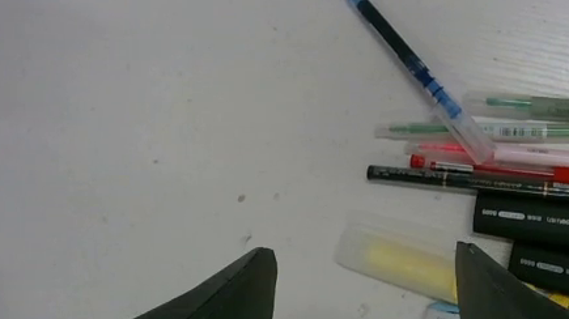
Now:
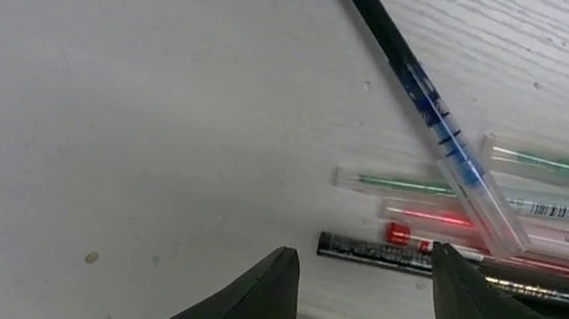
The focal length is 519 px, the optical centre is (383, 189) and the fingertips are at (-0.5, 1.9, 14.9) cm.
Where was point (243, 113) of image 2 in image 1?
[321, 103]
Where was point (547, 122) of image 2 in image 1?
[504, 79]
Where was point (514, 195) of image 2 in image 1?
[487, 125]
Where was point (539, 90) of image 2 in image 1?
[497, 62]
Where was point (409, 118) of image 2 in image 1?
[417, 89]
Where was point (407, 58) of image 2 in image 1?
[409, 52]
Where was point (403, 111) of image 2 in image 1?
[413, 87]
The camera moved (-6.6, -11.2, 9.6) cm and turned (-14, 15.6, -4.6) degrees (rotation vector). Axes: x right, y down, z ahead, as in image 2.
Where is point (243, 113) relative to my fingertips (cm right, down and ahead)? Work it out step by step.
In image 1: (321, 103)
Lens distortion: small
Corrected for the turn = (321, 103) rotated by (14, -15.6, 4.6) degrees = (171, -61)
Parallax in y = -61 − 113 = -174 px
Pixels from centre = -61 − 189 = -250 px
Depth = (focal length × move down − pixels from centre × move ahead) ÷ parallax = (519 × (-11.2) − (-250) × 9.6) ÷ (-174) = (-5812.8 − (-2400)) ÷ (-174) = -3412.8 ÷ (-174) = 19.6 cm
Right of the camera = (x − centre x) × depth ÷ focal length = (243 − 383) × 19.6 ÷ 519 = -5.3 cm
Down from the camera = (y − centre y) × depth ÷ focal length = (113 − 189) × 19.6 ÷ 519 = -2.9 cm
From the fingertips = (right, down, depth) − fingertips = (-5.3, -2.9, 19.6) − (-0.5, 1.9, 14.9) = (-4.8, -4.8, 4.7) cm
Would closing now pinch that exact spot? no
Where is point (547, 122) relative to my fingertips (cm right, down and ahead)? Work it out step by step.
In image 1: (504, 79)
Lens distortion: small
Corrected for the turn = (504, 79) rotated by (14, -15.6, 4.6) degrees = (378, -54)
Parallax in y = -54 − 122 = -176 px
Pixels from centre = -54 − 189 = -243 px
Depth = (focal length × move down − pixels from centre × move ahead) ÷ parallax = (519 × (-11.2) − (-243) × 9.6) ÷ (-176) = (-5812.8 − (-2332.8)) ÷ (-176) = -3480 ÷ (-176) = 19.8 cm
Right of the camera = (x − centre x) × depth ÷ focal length = (547 − 383) × 19.8 ÷ 519 = 6.3 cm
Down from the camera = (y − centre y) × depth ÷ focal length = (122 − 189) × 19.8 ÷ 519 = -2.6 cm
From the fingertips = (right, down, depth) − fingertips = (6.3, -2.6, 19.8) − (-0.5, 1.9, 14.9) = (6.8, -4.5, 4.9) cm
Would closing now pinch that exact spot? no
